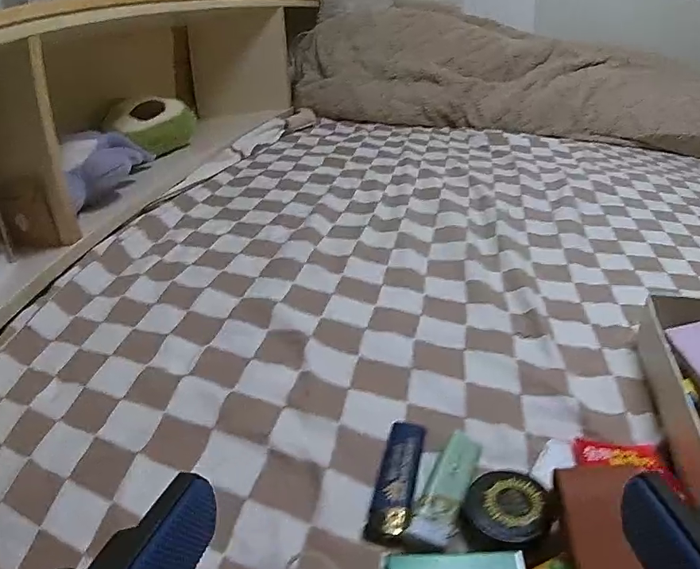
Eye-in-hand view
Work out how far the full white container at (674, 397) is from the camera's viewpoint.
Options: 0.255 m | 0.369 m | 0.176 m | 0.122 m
0.255 m
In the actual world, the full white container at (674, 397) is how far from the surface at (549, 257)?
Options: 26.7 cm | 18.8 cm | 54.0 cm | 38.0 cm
26.7 cm
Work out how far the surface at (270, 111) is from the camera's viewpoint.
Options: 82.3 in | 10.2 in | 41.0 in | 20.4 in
41.0 in
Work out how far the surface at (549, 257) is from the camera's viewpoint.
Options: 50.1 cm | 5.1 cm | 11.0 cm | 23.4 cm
50.1 cm
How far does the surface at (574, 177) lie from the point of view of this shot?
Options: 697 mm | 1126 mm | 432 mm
697 mm
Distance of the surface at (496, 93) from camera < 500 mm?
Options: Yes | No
No
